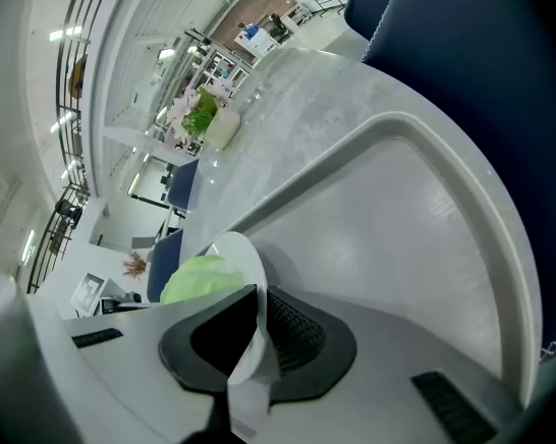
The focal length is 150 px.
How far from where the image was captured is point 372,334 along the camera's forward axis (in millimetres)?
78

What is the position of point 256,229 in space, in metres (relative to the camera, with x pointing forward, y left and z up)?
(0.188, 0.027, -0.010)

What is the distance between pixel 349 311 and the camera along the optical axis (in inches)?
3.66

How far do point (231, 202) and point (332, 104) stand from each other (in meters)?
0.234

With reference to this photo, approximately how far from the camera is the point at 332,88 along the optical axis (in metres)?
0.171

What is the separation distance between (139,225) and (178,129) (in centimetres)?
586.4

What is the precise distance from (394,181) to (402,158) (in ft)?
0.061

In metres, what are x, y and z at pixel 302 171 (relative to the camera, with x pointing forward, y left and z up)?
(0.134, -0.023, 0.045)

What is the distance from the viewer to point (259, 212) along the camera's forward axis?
17.4 centimetres

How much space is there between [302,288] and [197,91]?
0.495 meters

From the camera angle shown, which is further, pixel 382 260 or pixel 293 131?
pixel 293 131

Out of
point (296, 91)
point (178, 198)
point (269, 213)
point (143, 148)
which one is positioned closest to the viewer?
point (269, 213)

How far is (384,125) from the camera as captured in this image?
0.091 m

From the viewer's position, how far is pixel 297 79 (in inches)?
9.53

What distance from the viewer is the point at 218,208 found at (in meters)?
0.330

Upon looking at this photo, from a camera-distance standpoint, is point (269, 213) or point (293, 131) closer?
point (269, 213)

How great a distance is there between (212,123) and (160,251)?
1.836 feet

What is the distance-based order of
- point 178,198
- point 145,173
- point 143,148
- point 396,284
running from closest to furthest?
point 396,284, point 178,198, point 143,148, point 145,173

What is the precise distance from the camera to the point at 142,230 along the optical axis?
4.136m

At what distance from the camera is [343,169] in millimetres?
122

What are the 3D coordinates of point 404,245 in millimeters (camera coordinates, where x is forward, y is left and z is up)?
(80, -77, -15)

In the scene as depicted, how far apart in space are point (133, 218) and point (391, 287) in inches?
251.90
